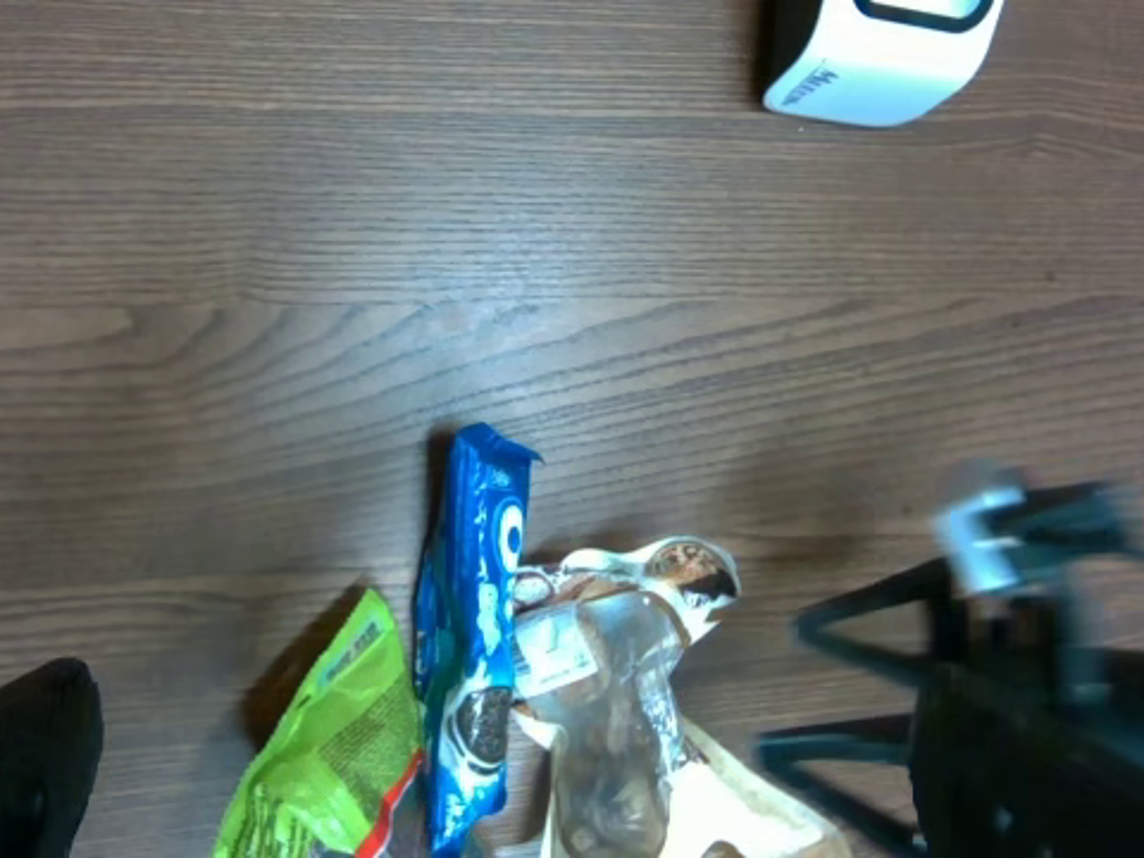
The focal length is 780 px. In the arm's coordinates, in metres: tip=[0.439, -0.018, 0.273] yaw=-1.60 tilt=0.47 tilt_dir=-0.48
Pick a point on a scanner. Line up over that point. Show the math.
Scanner: at (878, 51)
Going straight down, the gripper lands at: (365, 479)
Offset right in the image ≈ 0.224 m
Offset up in the image ≈ 0.199 m
Image right, in the arm's axes = (cos(yaw), sin(yaw)) = (cos(-1.60), sin(-1.60)) = (-0.029, -1.000)
Image up, in the arm's axes = (-sin(yaw), cos(yaw)) = (1.000, -0.029)
Move = offset right · image right + offset up · image up = 0.224 · (-0.029, -1.000) + 0.199 · (1.000, -0.029) = (0.193, -0.230) m
Goal = tip + move = (0.439, -0.018) + (0.193, -0.230) = (0.632, -0.248) m
Length of the move = √(0.193² + (-0.230)²) = 0.300 m
Lined up already (within 0.02 m)? 0.300 ≥ 0.02, so no
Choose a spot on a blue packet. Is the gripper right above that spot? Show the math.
Blue packet: at (475, 618)
Going straight down, the gripper lands at: (365, 479)
Offset right in the image ≈ 0.044 m
Offset up in the image ≈ -0.056 m
Image right, in the arm's axes = (cos(yaw), sin(yaw)) = (cos(-1.60), sin(-1.60)) = (-0.029, -1.000)
Image up, in the arm's axes = (-sin(yaw), cos(yaw)) = (1.000, -0.029)
Move = offset right · image right + offset up · image up = 0.044 · (-0.029, -1.000) + (-0.056) · (1.000, -0.029) = (-0.057, -0.042) m
Goal = tip + move = (0.439, -0.018) + (-0.057, -0.042) = (0.382, -0.060) m
Length of the move = √((-0.057)² + (-0.042)²) = 0.071 m
Lined up (within 0.02 m)? 0.071 ≥ 0.02, so no
